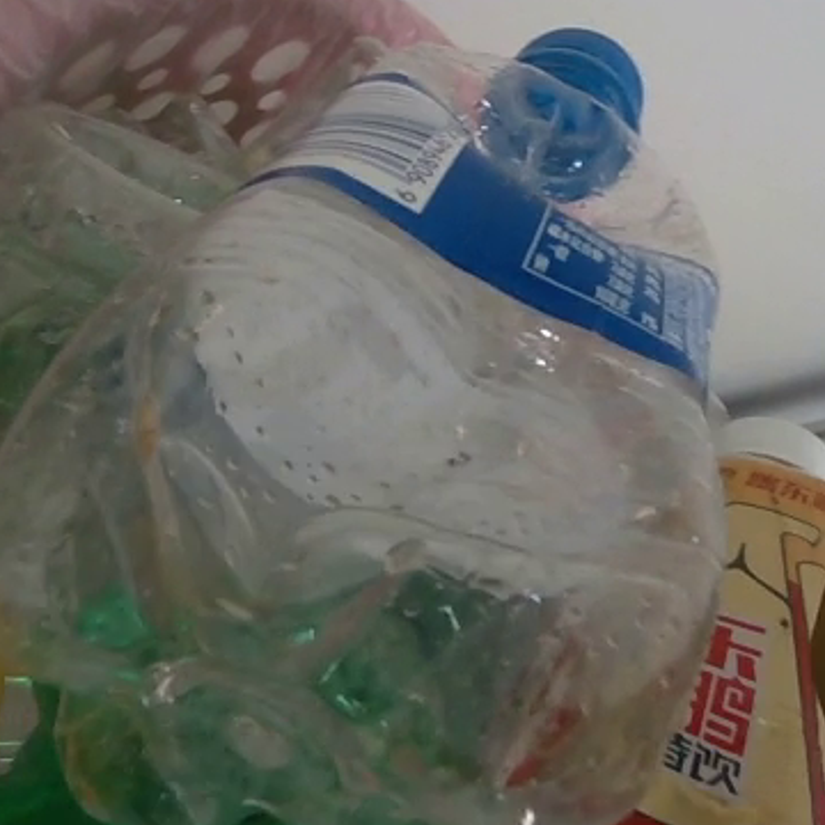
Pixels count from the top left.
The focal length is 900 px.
- What's the along-axis gap between the gripper tips and the blue cap located at x=585, y=60?
- approximately 11.0 centimeters
- In the left-right direction, how far is the blue cap located at x=585, y=60 from the fingers?
- right by 3.7 centimeters
- To aim at the blue cap located at x=585, y=60, must I shift up or down in what my camera sees?
- up
